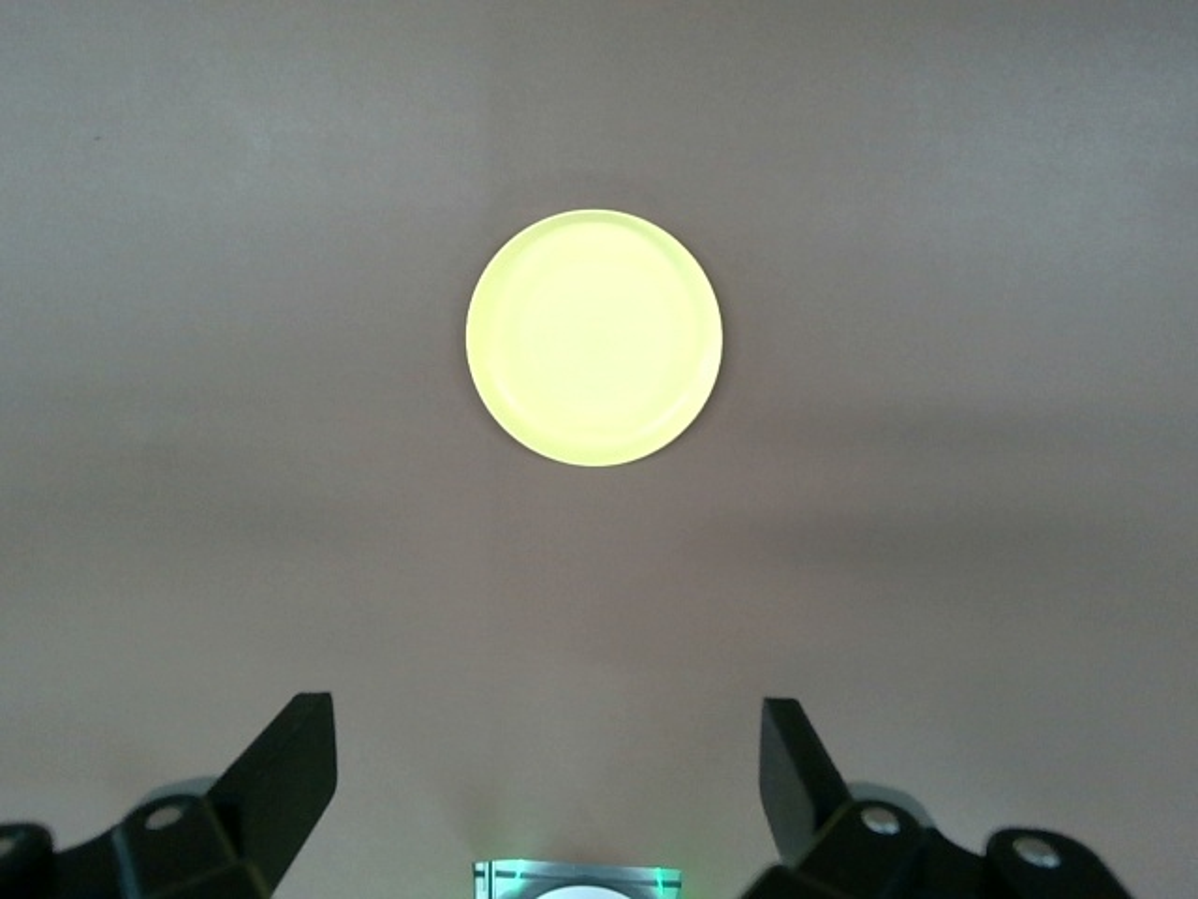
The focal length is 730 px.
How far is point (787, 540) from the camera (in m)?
0.578
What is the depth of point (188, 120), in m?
0.503
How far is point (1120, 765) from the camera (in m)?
0.626
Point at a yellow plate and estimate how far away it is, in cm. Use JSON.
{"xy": [592, 323], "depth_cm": 53.3}
